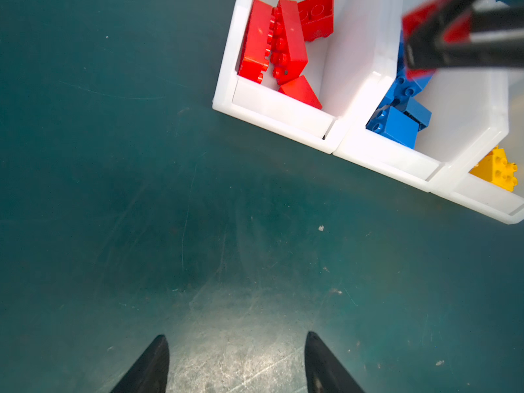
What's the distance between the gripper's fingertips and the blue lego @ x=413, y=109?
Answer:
About 10.5 inches.
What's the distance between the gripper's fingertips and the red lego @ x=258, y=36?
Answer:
About 8.5 inches.
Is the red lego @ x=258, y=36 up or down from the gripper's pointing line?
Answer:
Up.
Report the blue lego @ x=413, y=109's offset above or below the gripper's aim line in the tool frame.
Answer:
Up by 2.6 inches.
